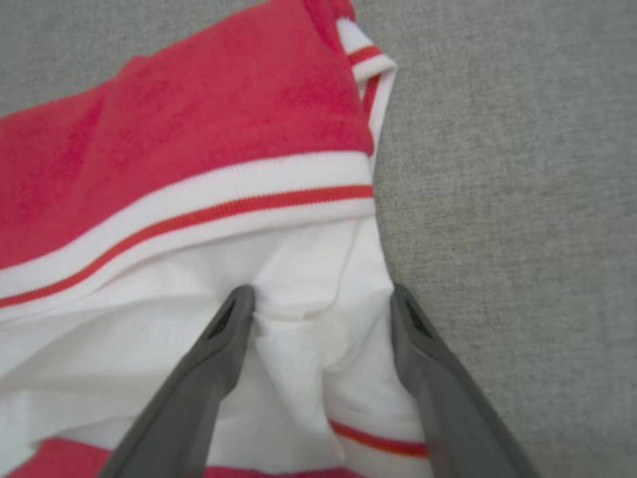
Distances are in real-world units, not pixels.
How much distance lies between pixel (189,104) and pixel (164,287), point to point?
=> 5.5 centimeters.
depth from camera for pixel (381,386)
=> 8.8 centimeters.
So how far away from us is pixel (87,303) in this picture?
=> 10.5 centimeters.
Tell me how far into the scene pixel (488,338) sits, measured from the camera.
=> 8.8 centimeters.
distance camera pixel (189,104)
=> 9.8 centimeters.
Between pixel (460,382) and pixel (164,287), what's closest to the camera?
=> Pixel (460,382).
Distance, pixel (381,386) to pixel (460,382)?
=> 2.7 centimeters.
